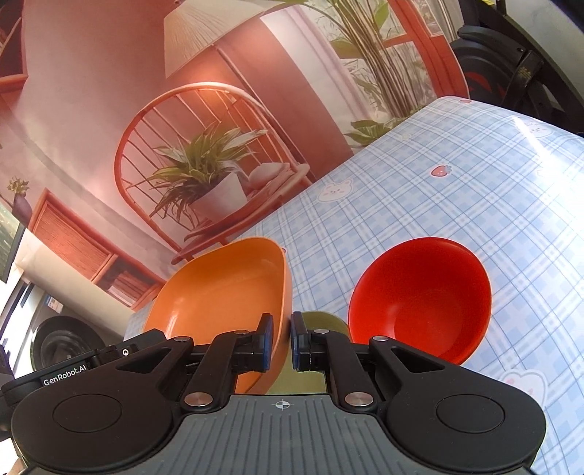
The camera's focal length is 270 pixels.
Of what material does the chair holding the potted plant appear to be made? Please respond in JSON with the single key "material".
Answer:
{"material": "wood"}
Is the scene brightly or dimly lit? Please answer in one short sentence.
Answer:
The scene is brightly lit.
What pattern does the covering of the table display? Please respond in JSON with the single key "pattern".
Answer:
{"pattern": "checked"}
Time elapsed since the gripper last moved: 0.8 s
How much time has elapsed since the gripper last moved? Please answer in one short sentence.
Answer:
The gripper last moved 0.8 s ago.
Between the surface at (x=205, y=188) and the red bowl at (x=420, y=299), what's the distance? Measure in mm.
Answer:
554mm.
